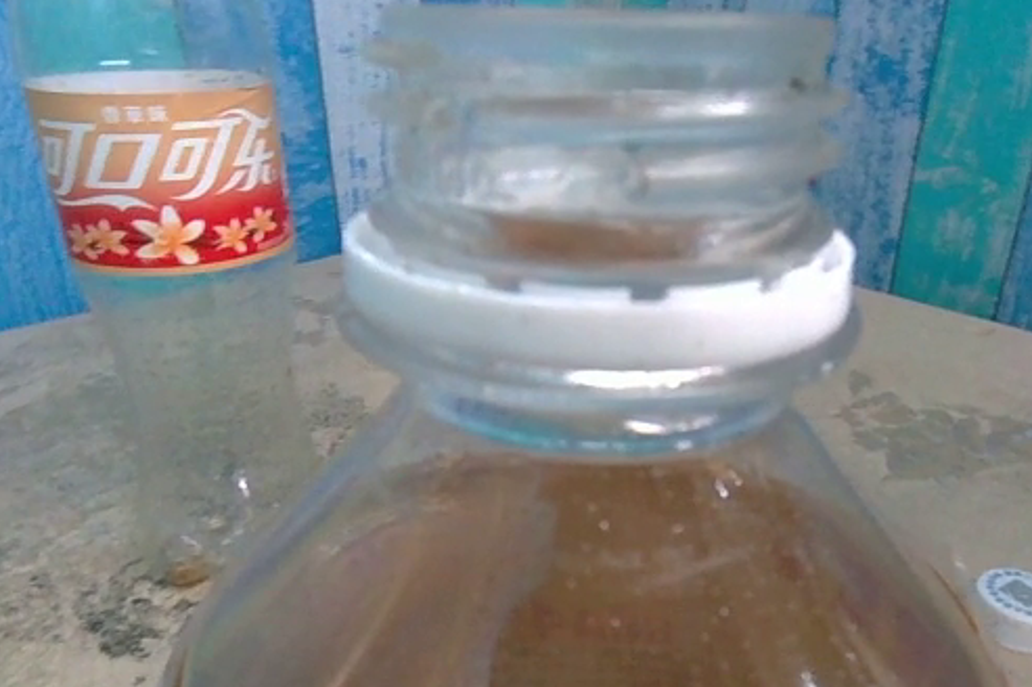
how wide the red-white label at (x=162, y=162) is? 58 millimetres.
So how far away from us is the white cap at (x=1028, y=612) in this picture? 265 millimetres.
